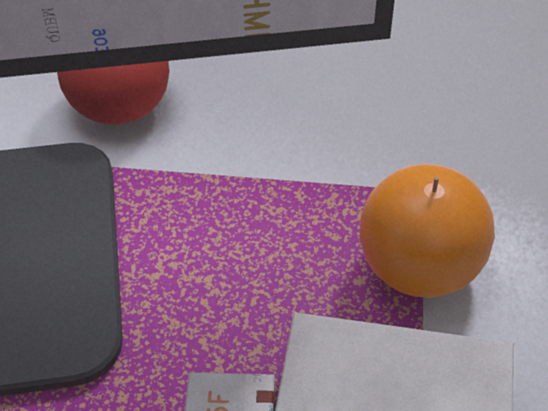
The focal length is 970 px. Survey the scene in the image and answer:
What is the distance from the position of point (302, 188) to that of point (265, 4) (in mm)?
182

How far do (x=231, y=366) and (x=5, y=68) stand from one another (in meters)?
0.194

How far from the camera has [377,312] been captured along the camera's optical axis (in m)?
0.538

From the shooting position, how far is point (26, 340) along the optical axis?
0.517m

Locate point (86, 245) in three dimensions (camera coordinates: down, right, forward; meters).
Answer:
(0.023, -0.108, 0.557)

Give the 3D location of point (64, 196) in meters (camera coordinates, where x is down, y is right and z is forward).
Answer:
(-0.005, -0.125, 0.579)

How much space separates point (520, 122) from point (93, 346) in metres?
0.311

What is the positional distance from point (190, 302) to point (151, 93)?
5.50 inches

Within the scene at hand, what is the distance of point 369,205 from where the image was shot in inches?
20.55

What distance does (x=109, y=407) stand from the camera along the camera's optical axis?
502 mm

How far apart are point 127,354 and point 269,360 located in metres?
0.077

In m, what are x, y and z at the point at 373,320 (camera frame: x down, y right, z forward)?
(0.064, 0.055, 0.535)

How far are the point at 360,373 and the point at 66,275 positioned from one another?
0.594 ft

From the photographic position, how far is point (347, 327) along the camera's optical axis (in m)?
0.482

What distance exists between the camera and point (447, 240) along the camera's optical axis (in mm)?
496

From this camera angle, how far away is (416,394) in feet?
1.502

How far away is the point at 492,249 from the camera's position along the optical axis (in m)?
0.566

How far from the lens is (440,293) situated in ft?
1.702
